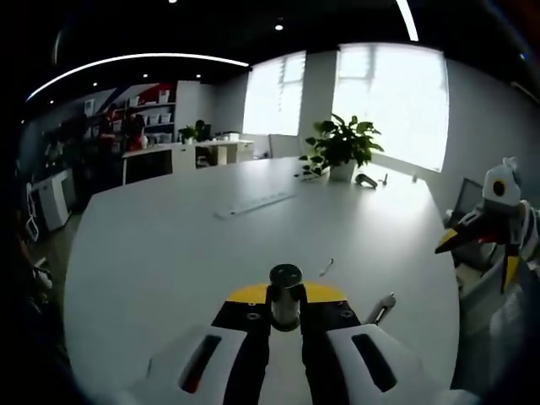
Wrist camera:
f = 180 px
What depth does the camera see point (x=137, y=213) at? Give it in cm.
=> 40.5 centimeters.
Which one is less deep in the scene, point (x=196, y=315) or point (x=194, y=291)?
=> Point (x=196, y=315).
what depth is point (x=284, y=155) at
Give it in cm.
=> 181.7 centimeters.
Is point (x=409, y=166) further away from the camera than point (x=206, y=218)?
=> Yes.
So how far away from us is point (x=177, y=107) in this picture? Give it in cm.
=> 387.3 centimeters.
